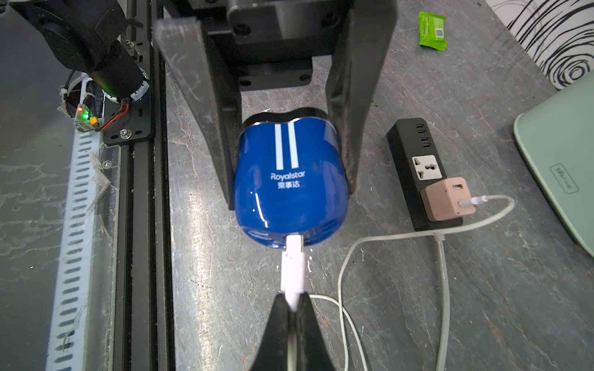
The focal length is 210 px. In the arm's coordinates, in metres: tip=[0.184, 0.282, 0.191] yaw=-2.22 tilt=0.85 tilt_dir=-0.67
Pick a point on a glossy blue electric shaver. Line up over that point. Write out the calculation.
Glossy blue electric shaver: pixel (290, 180)
Going straight down, the gripper lands at: (287, 286)
Gap right in the image ≈ -0.002 m
Gap up in the image ≈ 0.046 m
Image right, in the arm's axes = (cos(yaw), sin(yaw)) = (cos(-2.22), sin(-2.22)) = (-0.605, -0.797)
Image up, in the arm's axes = (-sin(yaw), cos(yaw)) = (0.797, -0.605)
Move = gap right × image right + gap up × image up = -0.002 × (-0.605, -0.797) + 0.046 × (0.797, -0.605) = (0.038, -0.026) m
Target = tip + move = (0.184, 0.282) + (0.038, -0.026) = (0.222, 0.256) m
Length of the move = √(0.038² + (-0.026)²) = 0.046 m
Lined up before the move (within 0.02 m)? 0.046 ≥ 0.02, so no
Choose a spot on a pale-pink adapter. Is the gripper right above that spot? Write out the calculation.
Pale-pink adapter: pixel (446, 198)
Going straight down, the gripper lands at: (287, 286)
Gap right in the image ≈ 0.178 m
Gap up in the image ≈ 0.088 m
Image right, in the arm's axes = (cos(yaw), sin(yaw)) = (cos(-2.22), sin(-2.22)) = (-0.605, -0.797)
Image up, in the arm's axes = (-sin(yaw), cos(yaw)) = (0.797, -0.605)
Move = gap right × image right + gap up × image up = 0.178 × (-0.605, -0.797) + 0.088 × (0.797, -0.605) = (-0.038, -0.195) m
Target = tip + move = (0.184, 0.282) + (-0.038, -0.195) = (0.146, 0.087) m
Length of the move = √((-0.038)² + (-0.195)²) = 0.199 m
Lined up (within 0.02 m)? 0.199 ≥ 0.02, so no
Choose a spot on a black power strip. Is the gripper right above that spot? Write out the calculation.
Black power strip: pixel (415, 167)
Going straight down, the gripper lands at: (287, 286)
Gap right in the image ≈ 0.176 m
Gap up in the image ≈ 0.144 m
Image right, in the arm's axes = (cos(yaw), sin(yaw)) = (cos(-2.22), sin(-2.22)) = (-0.605, -0.797)
Image up, in the arm's axes = (-sin(yaw), cos(yaw)) = (0.797, -0.605)
Move = gap right × image right + gap up × image up = 0.176 × (-0.605, -0.797) + 0.144 × (0.797, -0.605) = (0.008, -0.227) m
Target = tip + move = (0.184, 0.282) + (0.008, -0.227) = (0.192, 0.055) m
Length of the move = √(0.008² + (-0.227)²) = 0.227 m
Lined up (within 0.02 m)? 0.227 ≥ 0.02, so no
